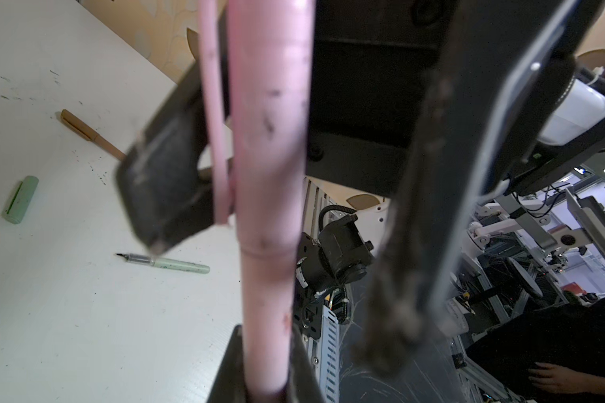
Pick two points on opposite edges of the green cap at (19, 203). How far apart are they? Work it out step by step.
True size ~ 5.6 cm
Opposite edges: (10, 221), (34, 176)
Size in pixels = sqrt((34 - 10)**2 + (221 - 176)**2) = 51 px
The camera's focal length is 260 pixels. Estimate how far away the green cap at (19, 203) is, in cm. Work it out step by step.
Depth = focal length * true size / size in pixels = 260 * 5.6 / 51 = 28.5 cm
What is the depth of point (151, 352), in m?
0.292
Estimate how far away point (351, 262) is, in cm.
40.3
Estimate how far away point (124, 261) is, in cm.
33.1
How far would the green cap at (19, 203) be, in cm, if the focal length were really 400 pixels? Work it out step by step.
Depth = focal length * true size / size in pixels = 400 * 5.6 / 51 = 43.9 cm
